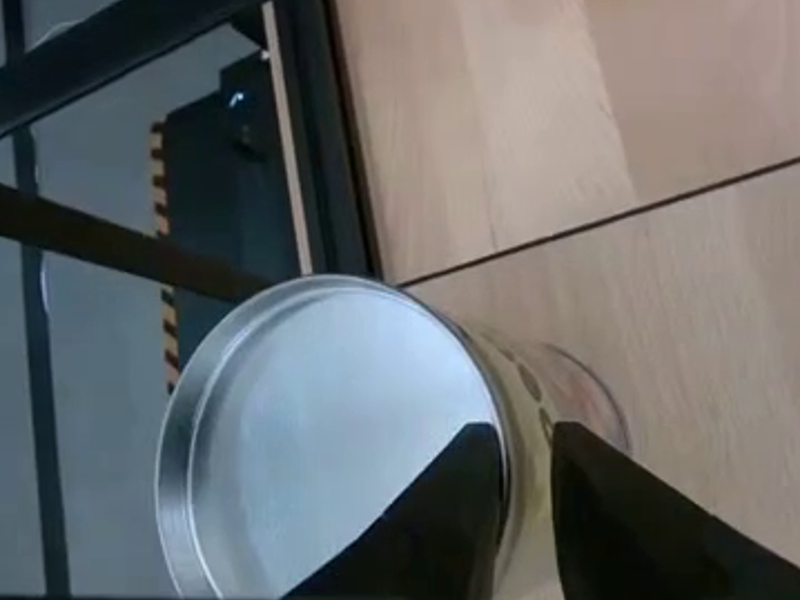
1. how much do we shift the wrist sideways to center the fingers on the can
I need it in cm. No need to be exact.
3 to the left
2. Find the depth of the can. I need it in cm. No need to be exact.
13
